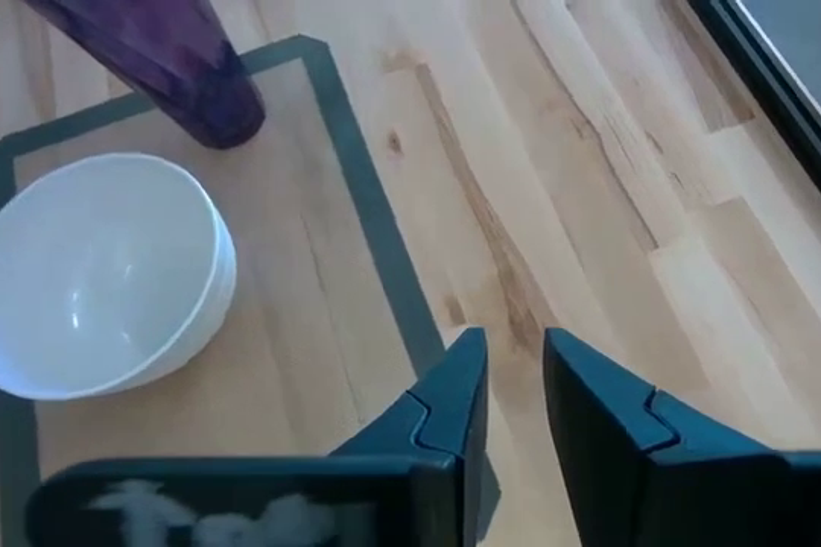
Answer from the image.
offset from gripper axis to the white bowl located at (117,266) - 10.1 inches left, 2.3 inches down
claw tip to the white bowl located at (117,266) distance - 13.5 inches
